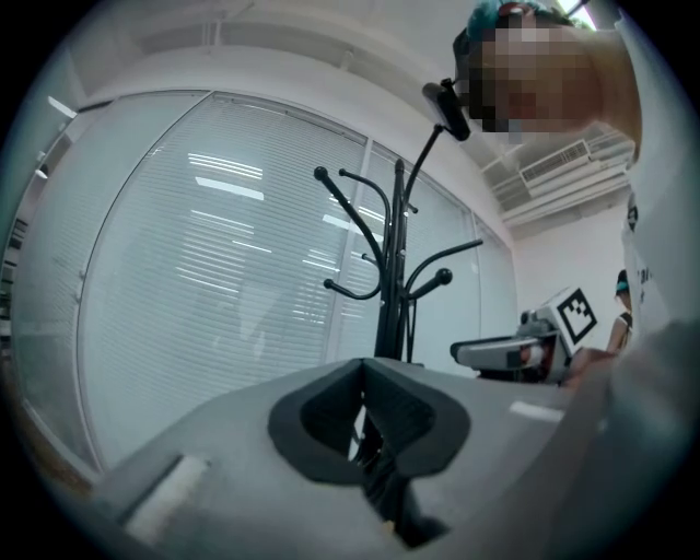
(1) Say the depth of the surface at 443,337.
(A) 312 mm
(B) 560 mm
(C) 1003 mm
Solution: (C) 1003 mm
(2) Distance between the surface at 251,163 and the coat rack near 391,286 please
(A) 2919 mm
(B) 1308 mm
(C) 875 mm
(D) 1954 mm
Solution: (C) 875 mm
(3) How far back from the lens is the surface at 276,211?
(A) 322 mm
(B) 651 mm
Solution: (B) 651 mm
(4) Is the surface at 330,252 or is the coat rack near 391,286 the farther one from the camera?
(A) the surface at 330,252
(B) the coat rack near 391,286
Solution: (A) the surface at 330,252
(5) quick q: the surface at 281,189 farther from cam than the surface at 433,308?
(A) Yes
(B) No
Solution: (B) No
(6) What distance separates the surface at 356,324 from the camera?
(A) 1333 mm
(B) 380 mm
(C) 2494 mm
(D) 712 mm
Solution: (D) 712 mm
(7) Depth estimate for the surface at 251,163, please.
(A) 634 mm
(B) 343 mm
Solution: (A) 634 mm
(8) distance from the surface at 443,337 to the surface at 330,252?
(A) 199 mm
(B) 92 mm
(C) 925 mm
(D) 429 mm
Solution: (C) 925 mm
